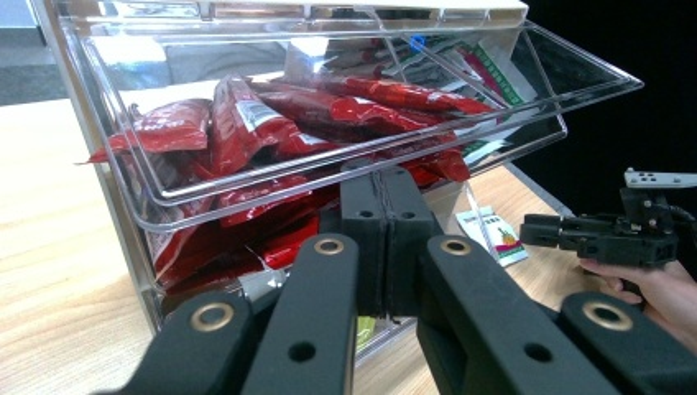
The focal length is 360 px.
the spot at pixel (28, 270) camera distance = 285 mm
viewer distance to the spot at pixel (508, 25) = 242 mm
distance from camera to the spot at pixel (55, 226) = 314 mm
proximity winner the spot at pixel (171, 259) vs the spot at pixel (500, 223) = the spot at pixel (171, 259)
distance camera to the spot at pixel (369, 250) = 86 mm
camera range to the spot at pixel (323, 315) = 57 mm
